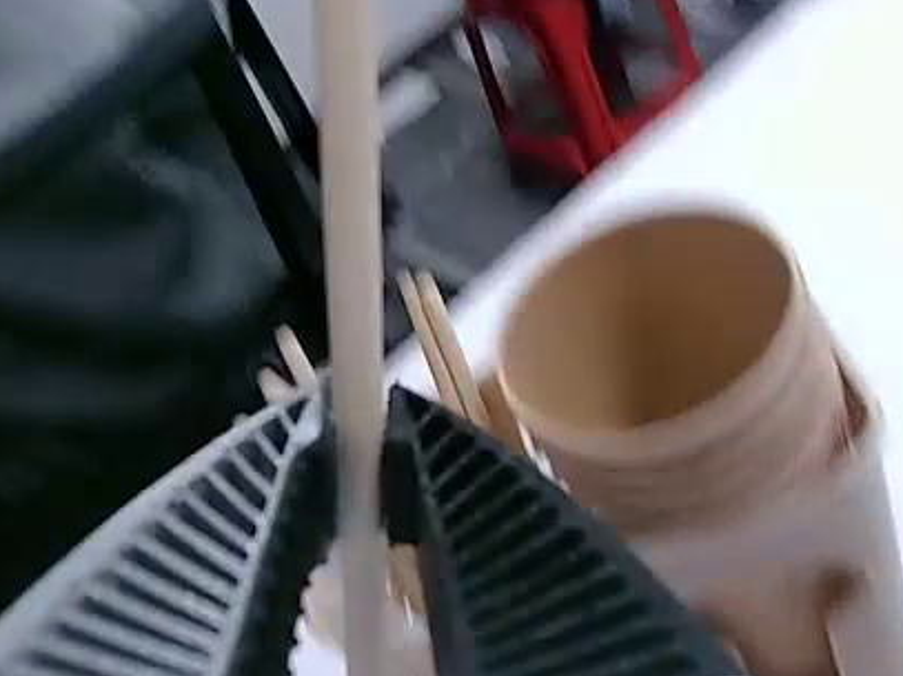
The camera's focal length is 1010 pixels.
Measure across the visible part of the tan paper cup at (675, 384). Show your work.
True size ≈ 7.2 cm
Opposite edges: (603, 233), (734, 505)
Apparent size = √((734 − 603)² + (505 − 233)²) = 302 px
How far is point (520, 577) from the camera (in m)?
0.094
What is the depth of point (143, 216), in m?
0.709
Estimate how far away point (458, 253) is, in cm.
156.9
